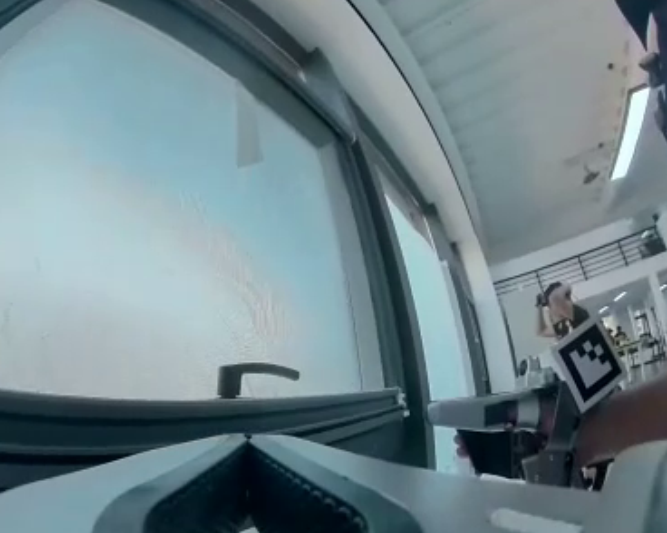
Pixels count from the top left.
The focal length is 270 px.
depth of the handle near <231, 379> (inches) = 11
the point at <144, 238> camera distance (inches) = 10
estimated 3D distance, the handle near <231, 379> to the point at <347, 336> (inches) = 14
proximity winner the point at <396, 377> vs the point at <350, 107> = point at <396, 377>
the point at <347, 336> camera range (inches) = 23
